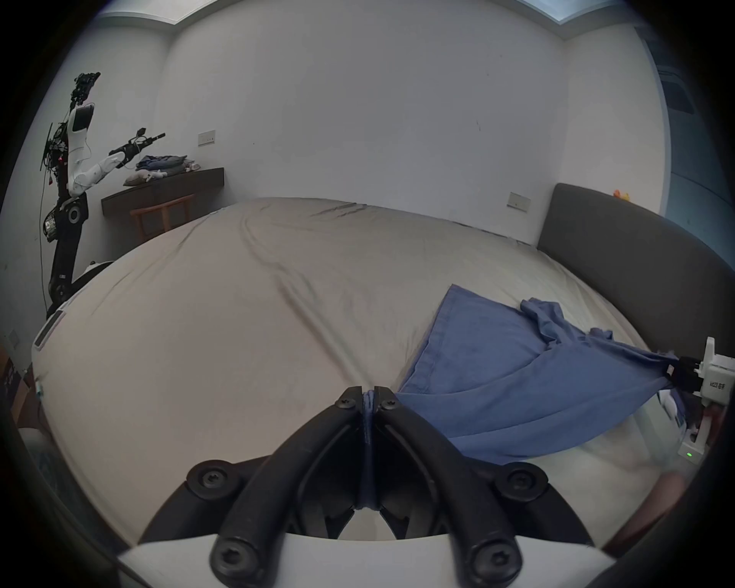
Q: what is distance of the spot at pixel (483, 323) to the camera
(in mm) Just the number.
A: 364
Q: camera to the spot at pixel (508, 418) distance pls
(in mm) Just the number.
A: 191
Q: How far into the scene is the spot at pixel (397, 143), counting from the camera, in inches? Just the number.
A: 40.3
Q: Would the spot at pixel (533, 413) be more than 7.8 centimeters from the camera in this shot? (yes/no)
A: Yes
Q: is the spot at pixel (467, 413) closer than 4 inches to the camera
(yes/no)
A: No
